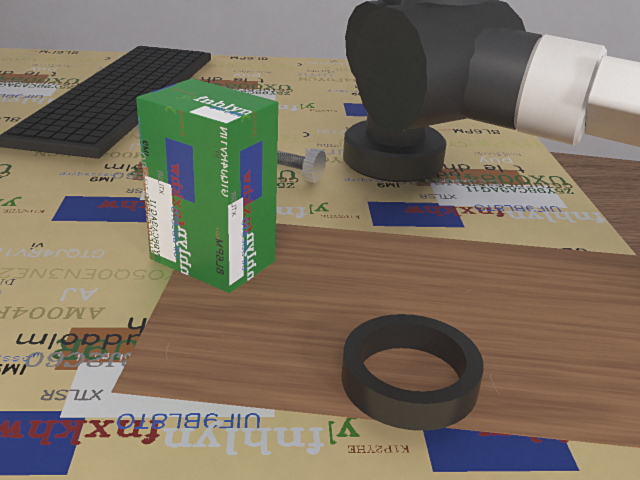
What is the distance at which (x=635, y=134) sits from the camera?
517mm

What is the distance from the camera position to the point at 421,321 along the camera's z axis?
1.795 feet

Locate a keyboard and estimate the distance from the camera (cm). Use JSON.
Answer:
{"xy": [103, 104], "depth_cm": 95.1}

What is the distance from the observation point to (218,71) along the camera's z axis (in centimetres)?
115.9

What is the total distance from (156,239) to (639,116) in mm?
401

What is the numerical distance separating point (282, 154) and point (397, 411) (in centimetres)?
41.0

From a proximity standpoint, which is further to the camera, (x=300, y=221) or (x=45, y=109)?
(x=45, y=109)

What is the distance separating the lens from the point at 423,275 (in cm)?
65.0

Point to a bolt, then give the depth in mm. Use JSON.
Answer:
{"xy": [308, 163], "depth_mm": 787}

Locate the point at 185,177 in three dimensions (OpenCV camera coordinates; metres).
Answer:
(-0.110, -0.051, 0.581)

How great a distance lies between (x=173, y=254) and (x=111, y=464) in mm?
225

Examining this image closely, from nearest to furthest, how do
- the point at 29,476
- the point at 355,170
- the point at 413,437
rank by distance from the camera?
1. the point at 29,476
2. the point at 413,437
3. the point at 355,170

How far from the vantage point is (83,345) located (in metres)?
0.54

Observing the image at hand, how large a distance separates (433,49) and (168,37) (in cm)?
273.5

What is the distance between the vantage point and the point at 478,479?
44.6cm

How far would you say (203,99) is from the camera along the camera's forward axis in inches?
22.68

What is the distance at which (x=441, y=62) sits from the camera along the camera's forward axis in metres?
0.51

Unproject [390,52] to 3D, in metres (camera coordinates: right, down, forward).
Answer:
(0.053, -0.140, 0.532)

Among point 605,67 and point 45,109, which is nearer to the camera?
point 605,67
